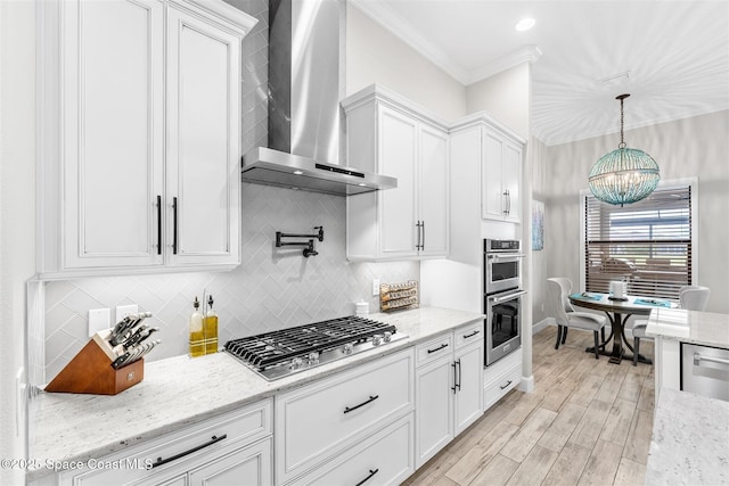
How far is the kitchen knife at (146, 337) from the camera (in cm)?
131.1
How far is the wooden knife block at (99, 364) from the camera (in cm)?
120.1
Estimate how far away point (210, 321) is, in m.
1.65
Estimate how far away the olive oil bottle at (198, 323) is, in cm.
161.2
